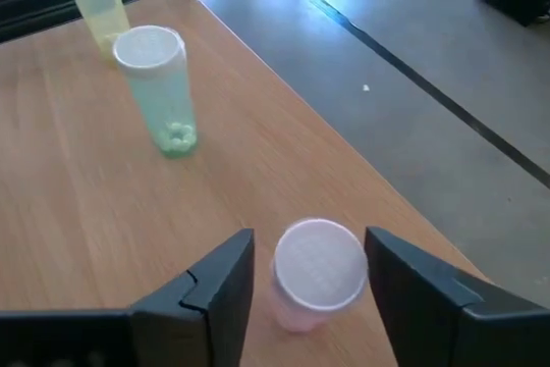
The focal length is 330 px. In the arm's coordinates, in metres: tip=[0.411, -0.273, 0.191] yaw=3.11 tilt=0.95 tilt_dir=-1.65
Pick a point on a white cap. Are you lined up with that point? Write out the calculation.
White cap: at (149, 46)
Where the gripper would land, going straight down: (316, 240)
Offset right in the image ≈ -0.066 m
Offset up in the image ≈ 0.076 m
Image right, in the arm's axes = (cos(yaw), sin(yaw)) = (cos(3.11), sin(3.11)) = (-1.000, 0.032)
Image up, in the arm's axes = (-sin(yaw), cos(yaw)) = (-0.032, -1.000)
Move = offset right × image right + offset up × image up = -0.066 × (-1.000, 0.032) + 0.076 × (-0.032, -1.000) = (0.064, -0.078) m
Target = tip + move = (0.411, -0.273) + (0.064, -0.078) = (0.475, -0.351) m
Length of the move = √(0.064² + (-0.078)²) = 0.101 m
Lined up (within 0.02 m)? 0.101 ≥ 0.02, so no
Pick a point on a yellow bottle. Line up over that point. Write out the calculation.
Yellow bottle: at (108, 24)
Where the gripper would land, going straight down: (316, 240)
Offset right in the image ≈ -0.113 m
Offset up in the image ≈ 0.140 m
Image right, in the arm's axes = (cos(yaw), sin(yaw)) = (cos(3.11), sin(3.11)) = (-1.000, 0.032)
Image up, in the arm's axes = (-sin(yaw), cos(yaw)) = (-0.032, -1.000)
Move = offset right × image right + offset up × image up = -0.113 × (-1.000, 0.032) + 0.140 × (-0.032, -1.000) = (0.109, -0.144) m
Target = tip + move = (0.411, -0.273) + (0.109, -0.144) = (0.520, -0.417) m
Length of the move = √(0.109² + (-0.144)²) = 0.181 m
Lined up already (within 0.02 m)? 0.181 ≥ 0.02, so no
